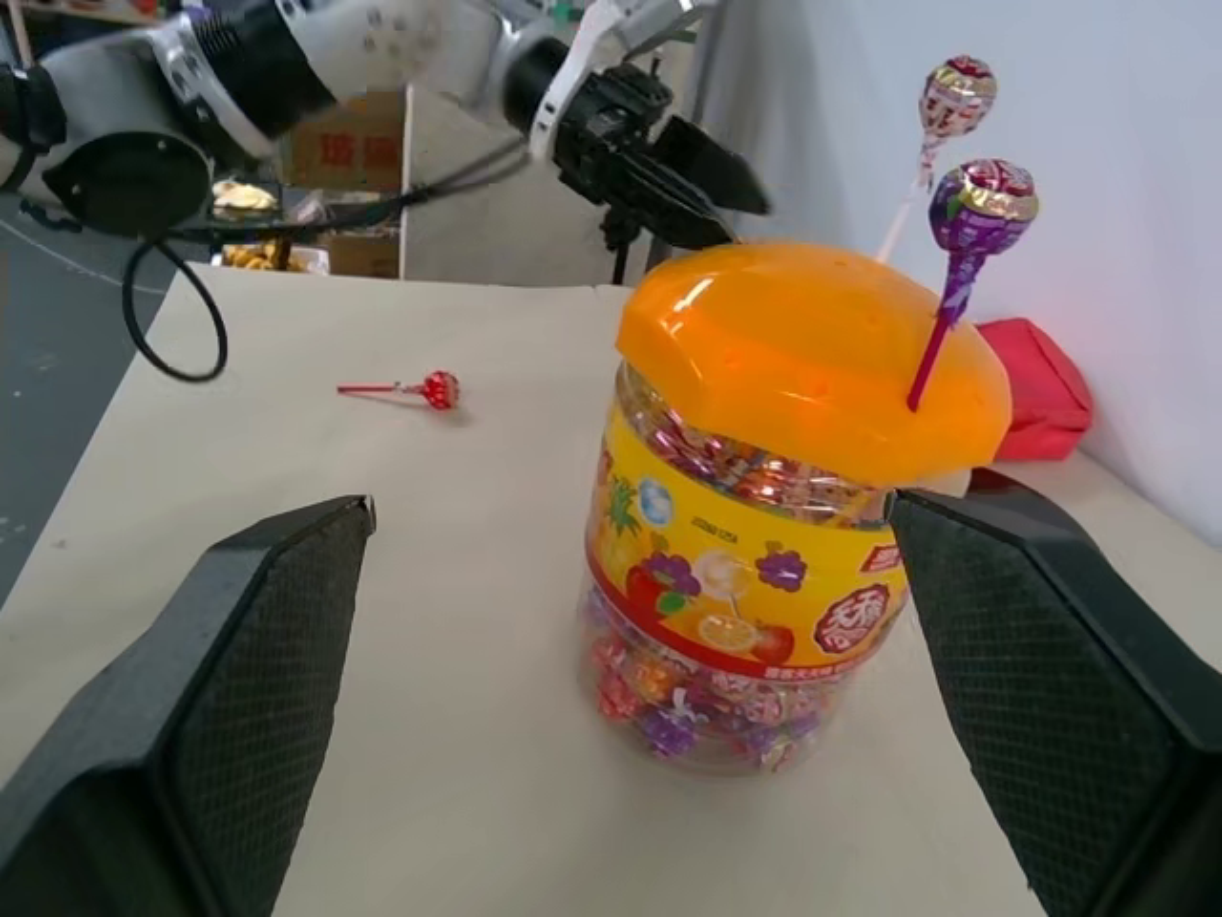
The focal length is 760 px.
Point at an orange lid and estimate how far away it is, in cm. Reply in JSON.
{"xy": [783, 348], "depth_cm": 24.2}
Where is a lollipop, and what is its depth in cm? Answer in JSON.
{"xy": [986, 205], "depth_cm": 19.7}
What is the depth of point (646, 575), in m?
0.29
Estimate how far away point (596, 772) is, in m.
0.33
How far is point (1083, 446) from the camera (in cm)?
68.8
